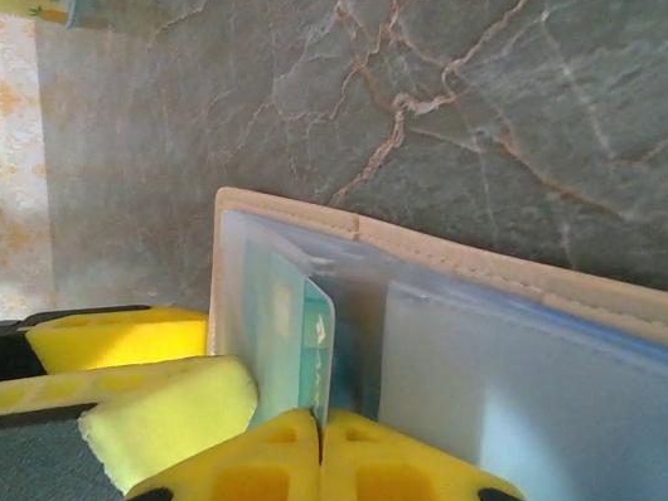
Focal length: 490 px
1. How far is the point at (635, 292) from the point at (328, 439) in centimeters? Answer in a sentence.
A string stretched from the point at (635, 292) to the point at (328, 439) would measure 4.8 cm.
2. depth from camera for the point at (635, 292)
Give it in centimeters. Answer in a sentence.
The depth of the point at (635, 292) is 6.2 cm.
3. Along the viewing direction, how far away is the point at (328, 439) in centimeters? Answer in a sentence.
The z-distance from the camera to the point at (328, 439) is 7.7 cm.
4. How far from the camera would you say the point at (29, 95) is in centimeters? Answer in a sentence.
From where the picture was taken, the point at (29, 95) is about 50.1 cm away.
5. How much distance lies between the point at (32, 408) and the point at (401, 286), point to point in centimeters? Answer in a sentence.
A straight line from the point at (32, 408) to the point at (401, 286) would be 7.6 cm long.
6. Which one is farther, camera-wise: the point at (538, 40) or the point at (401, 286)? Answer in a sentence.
Checking the point at (538, 40) against the point at (401, 286), the farther from the camera turns out to be the point at (401, 286).
